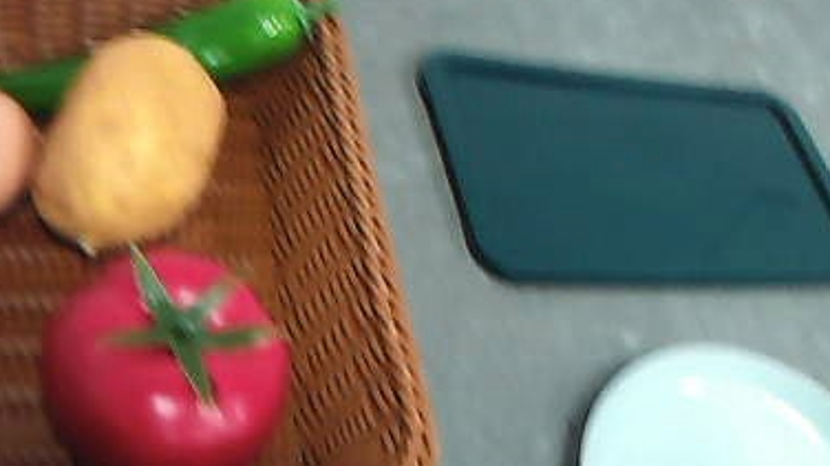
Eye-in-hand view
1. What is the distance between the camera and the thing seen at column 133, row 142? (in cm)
36.6 centimeters
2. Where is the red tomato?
The red tomato is in the brown wicker basket.
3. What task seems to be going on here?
sorting or picking up food items
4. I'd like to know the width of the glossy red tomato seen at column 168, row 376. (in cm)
7.7 centimeters
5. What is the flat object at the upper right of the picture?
a dark teal tray
